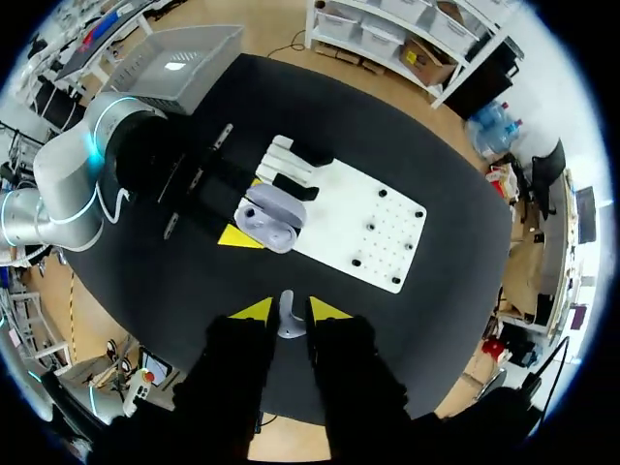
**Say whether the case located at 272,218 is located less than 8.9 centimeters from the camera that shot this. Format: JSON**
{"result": false}

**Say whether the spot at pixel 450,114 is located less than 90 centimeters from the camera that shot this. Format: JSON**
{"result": false}

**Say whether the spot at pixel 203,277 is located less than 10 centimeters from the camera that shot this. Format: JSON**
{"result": false}

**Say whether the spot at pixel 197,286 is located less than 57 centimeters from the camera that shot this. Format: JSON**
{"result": true}

